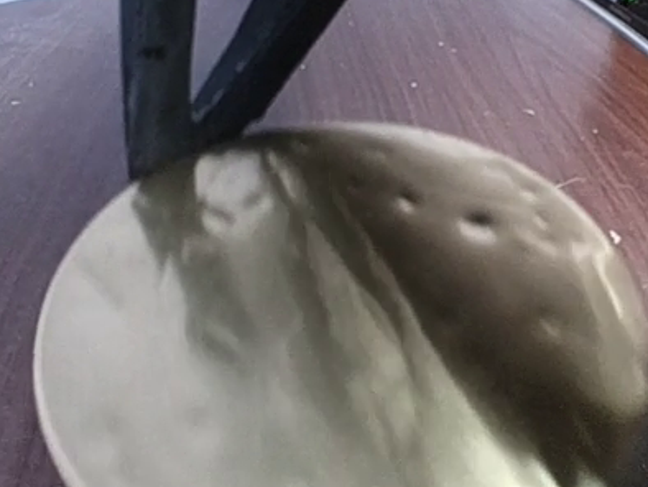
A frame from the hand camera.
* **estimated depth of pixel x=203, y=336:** 6 centimetres
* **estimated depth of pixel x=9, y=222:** 19 centimetres
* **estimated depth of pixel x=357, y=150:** 9 centimetres
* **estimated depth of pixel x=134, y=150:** 9 centimetres
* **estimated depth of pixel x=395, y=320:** 6 centimetres
